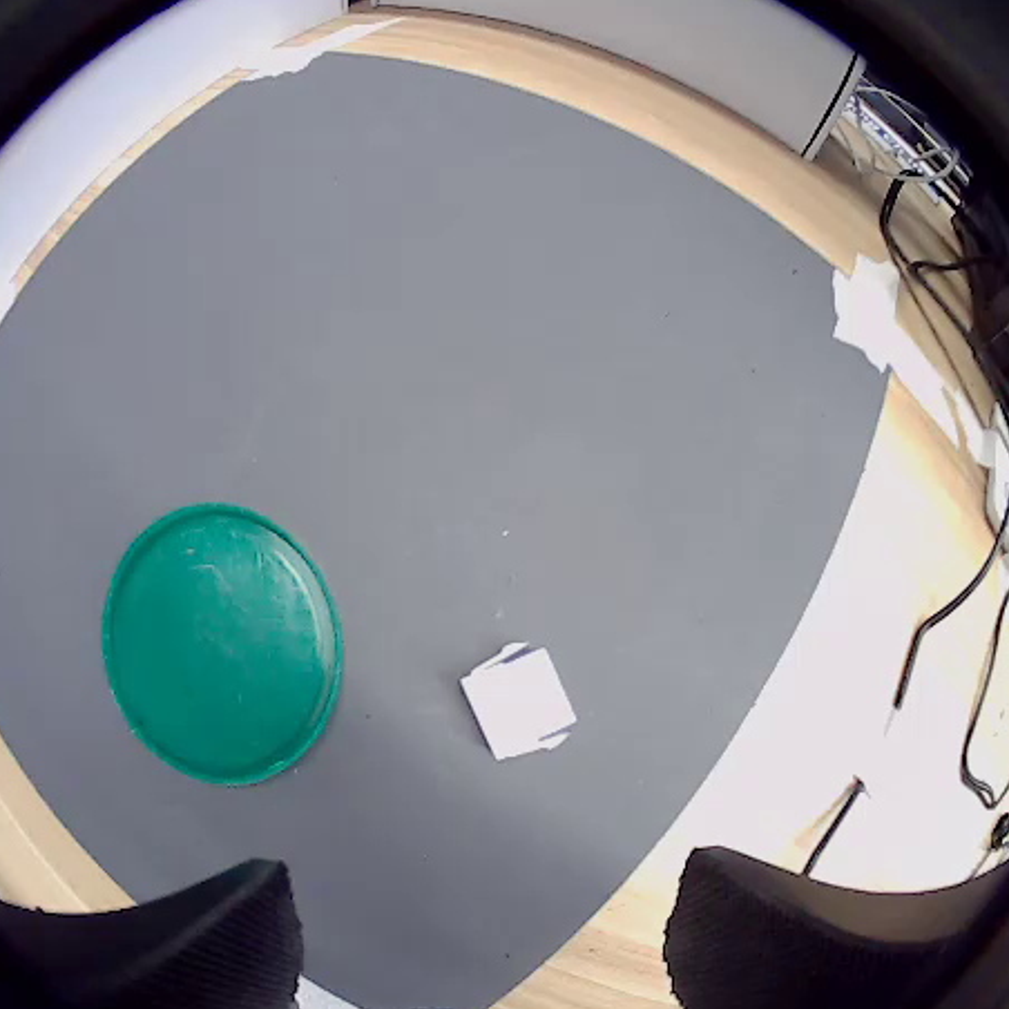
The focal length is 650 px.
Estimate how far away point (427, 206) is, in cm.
20.3
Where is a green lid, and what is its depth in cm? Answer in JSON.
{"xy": [219, 639], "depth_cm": 17.2}
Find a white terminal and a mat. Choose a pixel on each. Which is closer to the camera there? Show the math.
White terminal: at (519, 704), depth ~ 16.4 cm
Mat: at (431, 327), depth ~ 19.3 cm
Compare the depths: 16.4 < 19.3
Answer: white terminal
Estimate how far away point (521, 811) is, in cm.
16.7
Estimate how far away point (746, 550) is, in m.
0.181
